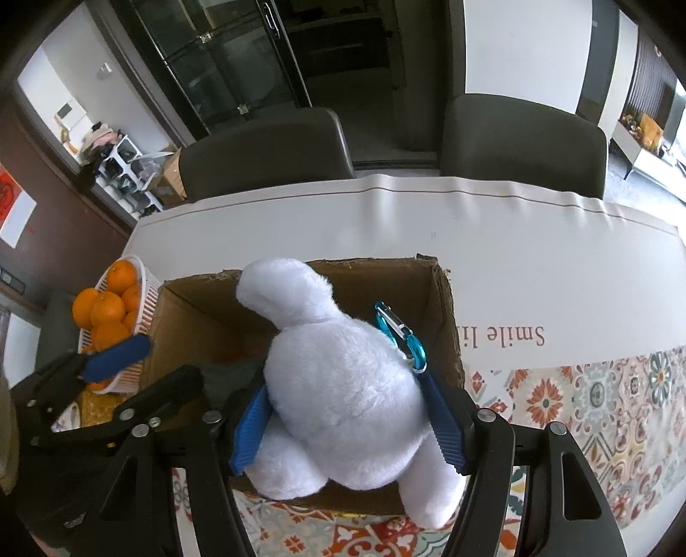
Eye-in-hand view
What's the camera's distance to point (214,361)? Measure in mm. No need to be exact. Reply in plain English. 260 mm or so.
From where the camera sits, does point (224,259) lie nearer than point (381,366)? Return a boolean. false
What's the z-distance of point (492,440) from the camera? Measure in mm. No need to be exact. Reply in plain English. 59 mm or so.
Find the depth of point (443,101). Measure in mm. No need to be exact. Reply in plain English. Maybe 1047 mm.
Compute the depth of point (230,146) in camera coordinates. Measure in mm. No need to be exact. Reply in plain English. Roughly 396 mm from the viewpoint.
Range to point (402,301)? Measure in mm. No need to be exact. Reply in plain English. Looks like 205 mm.
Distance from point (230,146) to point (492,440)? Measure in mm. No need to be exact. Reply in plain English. roughly 527 mm
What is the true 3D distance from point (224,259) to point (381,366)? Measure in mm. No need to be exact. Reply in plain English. approx 381 mm
